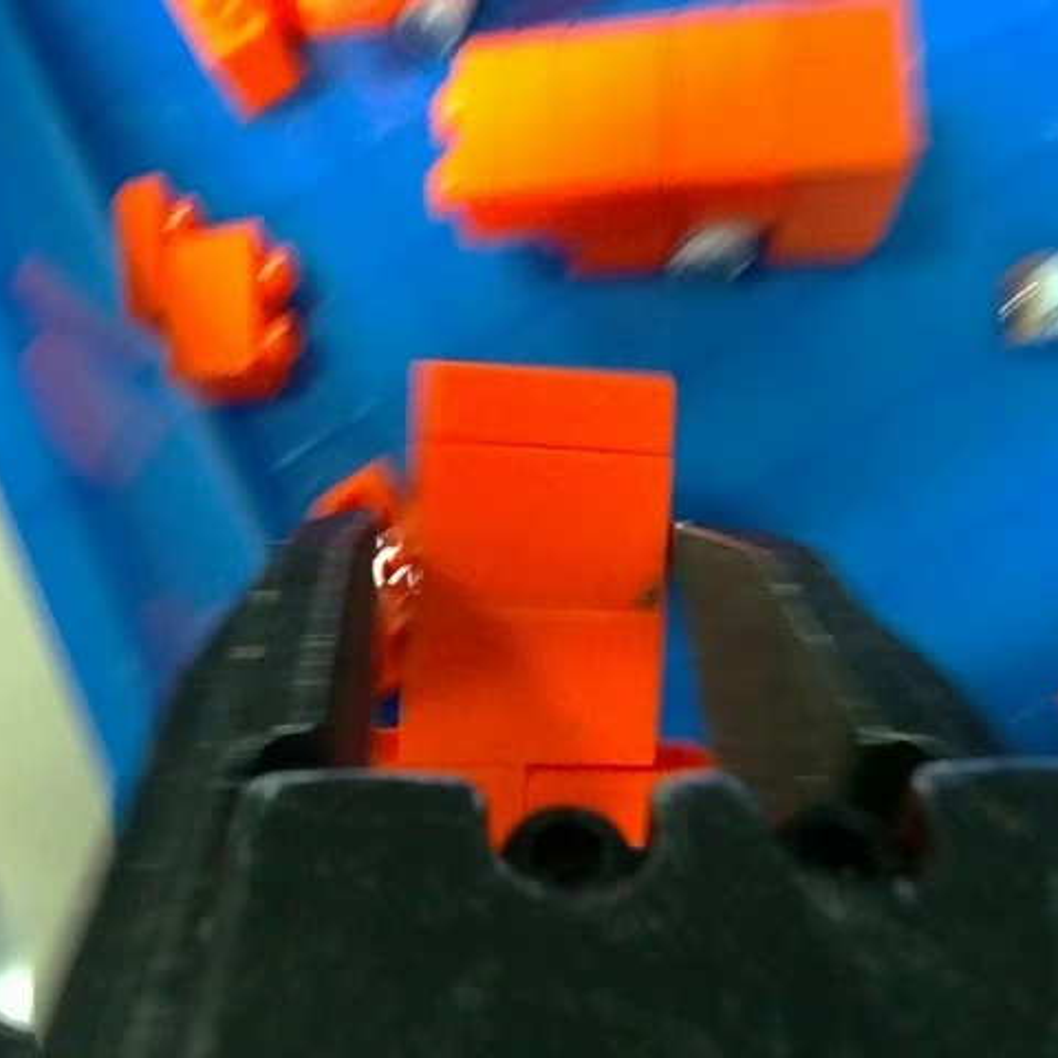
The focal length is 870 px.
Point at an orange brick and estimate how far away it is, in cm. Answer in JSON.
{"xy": [508, 684], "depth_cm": 10.9}
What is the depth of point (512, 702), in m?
0.109
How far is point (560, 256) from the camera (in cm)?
16.5
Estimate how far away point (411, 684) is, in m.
0.111
